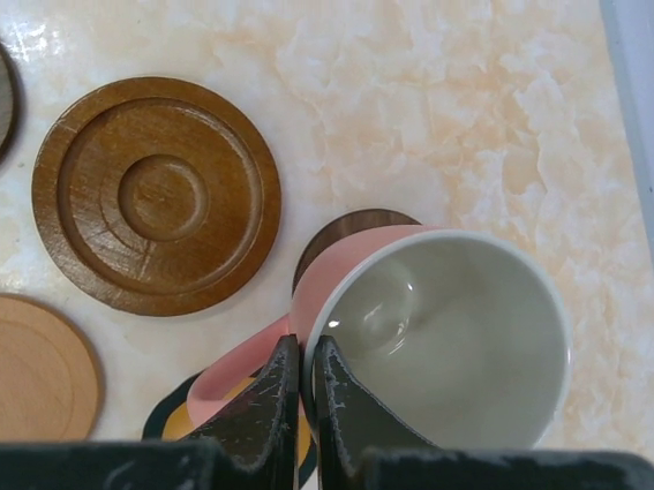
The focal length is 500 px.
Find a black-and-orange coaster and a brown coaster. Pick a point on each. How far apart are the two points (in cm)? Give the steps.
Black-and-orange coaster: at (170, 426), depth ≈ 24.3 cm
Brown coaster: at (156, 181), depth ≈ 23.1 cm
Difference across the image ≈ 11.7 cm
Depth difference = 24.3 - 23.1 = 1.2 cm
Distance = √(difference across the image² + depth difference²) = √(11.7² + 1.2²) = 11.8 cm
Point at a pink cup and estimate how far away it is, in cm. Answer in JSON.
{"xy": [434, 302], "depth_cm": 18.6}
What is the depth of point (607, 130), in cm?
30.6
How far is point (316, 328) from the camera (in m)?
0.13
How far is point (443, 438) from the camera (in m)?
0.17
